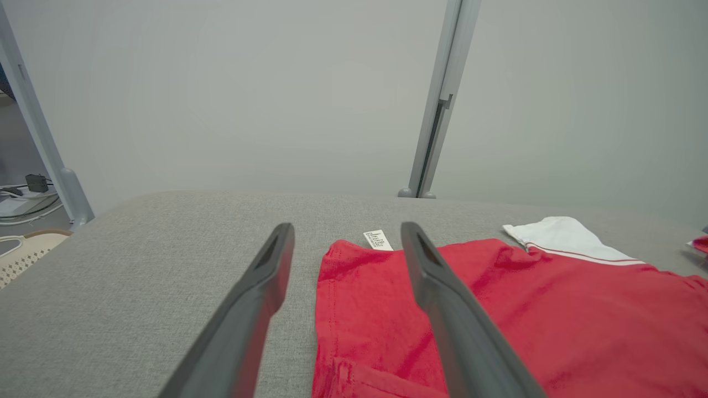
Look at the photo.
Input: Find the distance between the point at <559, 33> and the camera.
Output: 578 millimeters
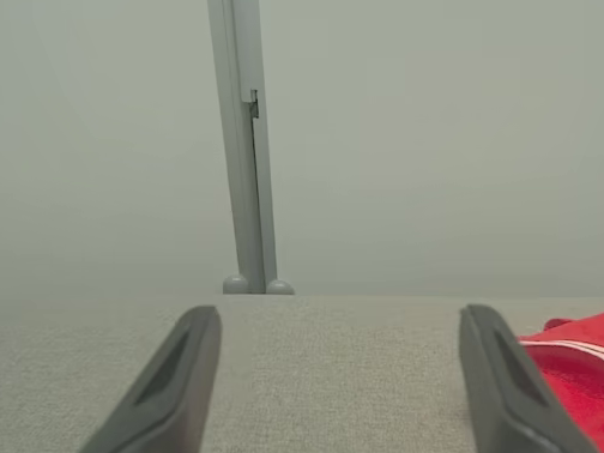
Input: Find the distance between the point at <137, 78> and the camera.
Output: 781 millimeters
